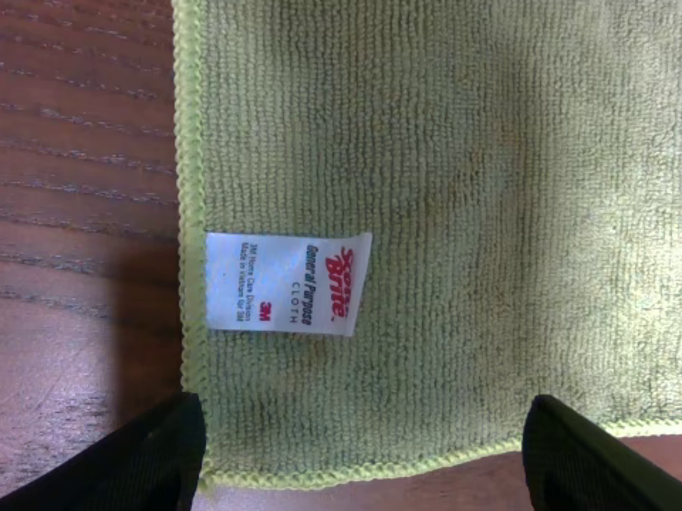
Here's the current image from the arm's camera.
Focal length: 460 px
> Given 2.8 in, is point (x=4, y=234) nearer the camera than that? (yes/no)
no
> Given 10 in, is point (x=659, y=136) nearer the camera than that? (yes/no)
yes
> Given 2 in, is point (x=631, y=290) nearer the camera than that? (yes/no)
no
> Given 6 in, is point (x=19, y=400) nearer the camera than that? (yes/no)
yes
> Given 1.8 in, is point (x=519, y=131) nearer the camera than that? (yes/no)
no
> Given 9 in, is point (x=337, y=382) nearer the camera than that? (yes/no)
yes
